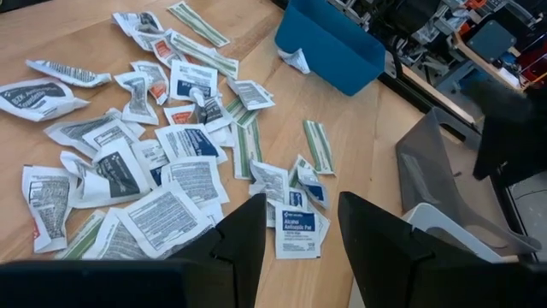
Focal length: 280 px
fingertips—the grey bin at pixel x=436, y=157 distance (cm)?
=> 31.5 centimeters
The blue bin at pixel x=344, y=52 on the left side of the tool? Write 1 for yes and 0 for no.
=> 0
vertical distance from gripper axis to the blue bin at pixel x=344, y=52 (end-effector frame) (cm)?
=> 5.5 centimeters up
Sideways distance, fingertips to the white printed packet at pixel x=114, y=184 (cm)?
=> 13.1 centimeters left
Compute the distance along the gripper's forward axis from the finger tips to the blue bin at pixel x=344, y=52. Report lengths in cm.
=> 36.4 centimeters
If we only count the gripper's forward direction, how far is the white printed packet at pixel x=114, y=184 from the fingertips (cm)?
=> 9.0 centimeters
